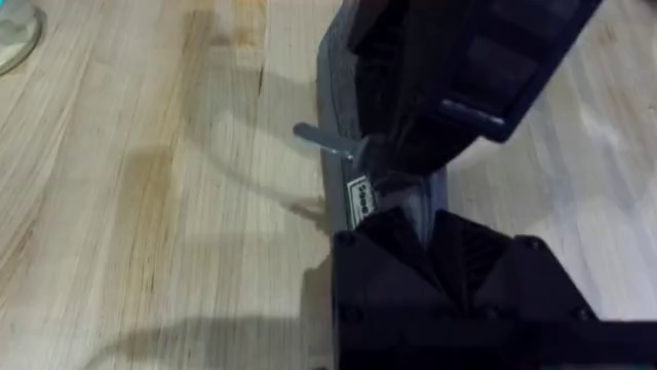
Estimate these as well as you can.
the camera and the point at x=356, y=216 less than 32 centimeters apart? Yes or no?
Yes

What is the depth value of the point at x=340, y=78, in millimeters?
248 millimeters

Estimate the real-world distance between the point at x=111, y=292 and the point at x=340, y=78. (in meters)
0.199 meters

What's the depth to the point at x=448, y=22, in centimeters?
10.0 centimeters

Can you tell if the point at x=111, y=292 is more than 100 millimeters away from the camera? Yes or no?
Yes

